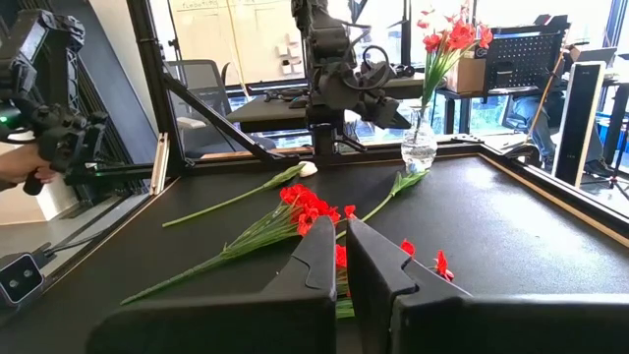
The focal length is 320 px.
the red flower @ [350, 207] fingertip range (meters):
0.402
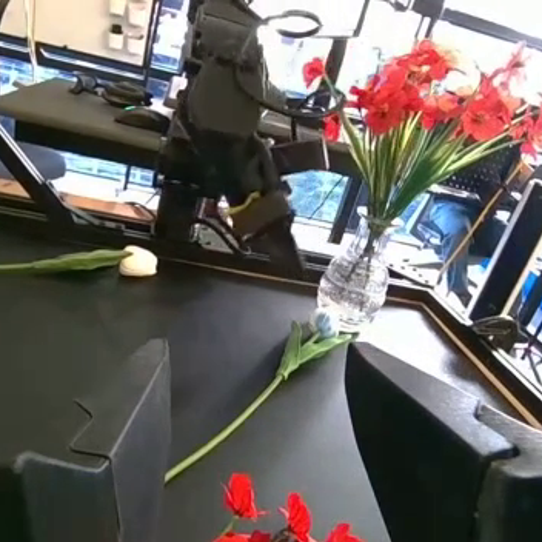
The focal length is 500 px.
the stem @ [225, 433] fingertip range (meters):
0.274
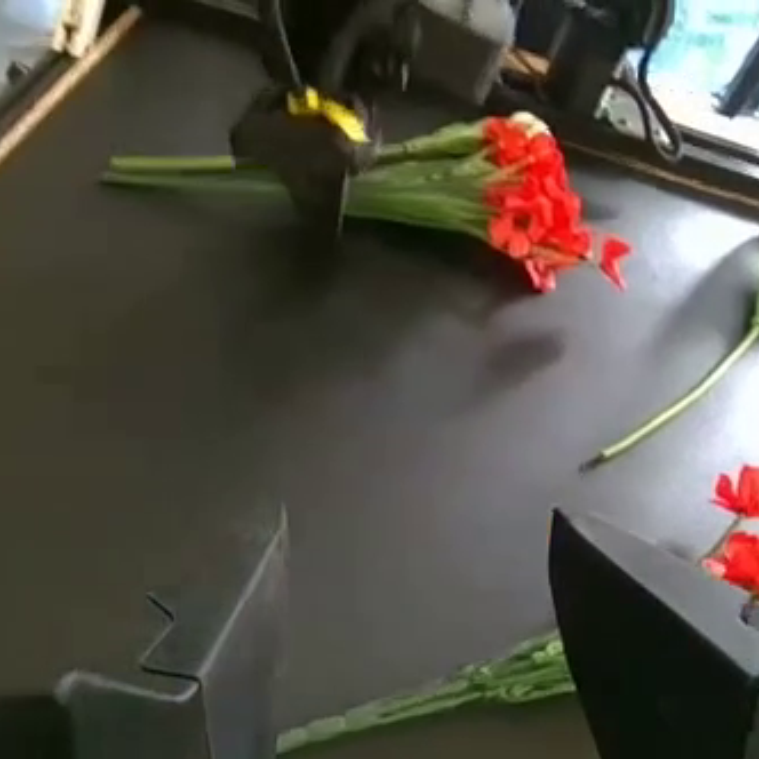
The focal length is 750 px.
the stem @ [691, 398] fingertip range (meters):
0.339
